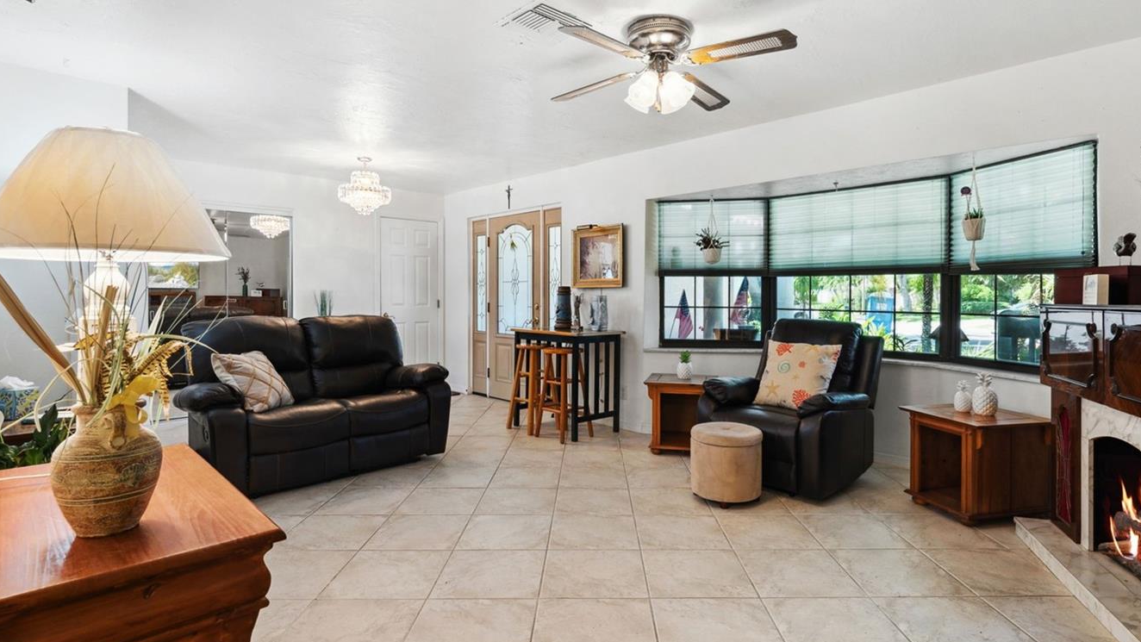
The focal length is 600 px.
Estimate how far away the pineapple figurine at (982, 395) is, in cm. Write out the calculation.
Opposite edges: (983, 373), (983, 416)
Physical span ≈ 23.6 cm
Apparent span = 416 − 373 = 43 px
Depth = focal length × physical span ÷ apparent span = 600 × 23.6 ÷ 43 = 329.3 cm
